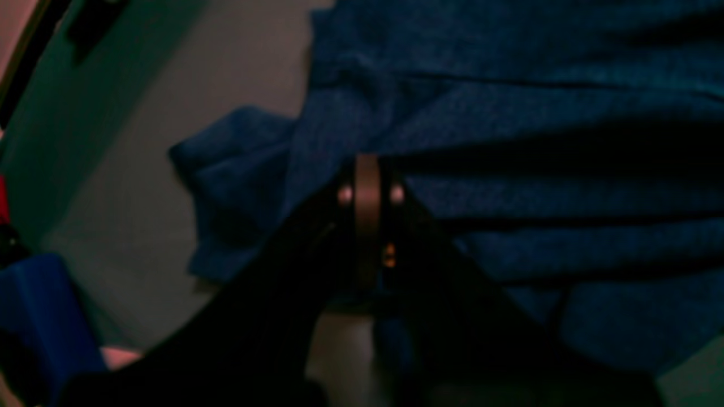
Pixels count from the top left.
The surface at (137, 280) vs the surface at (499, 215), which is nearer the lens?

the surface at (499, 215)

The surface at (417, 106) — depth? A rough figure will do.

roughly 141 millimetres

Along the viewing direction, how far away is the surface at (399, 329)? A rough figure will do.

roughly 153 millimetres

Do you think the surface at (598, 202) or the surface at (292, 129) is closer to the camera?

the surface at (598, 202)

Where along the depth axis is the surface at (385, 52), counting from the camera? A rough figure will do.

roughly 142 millimetres

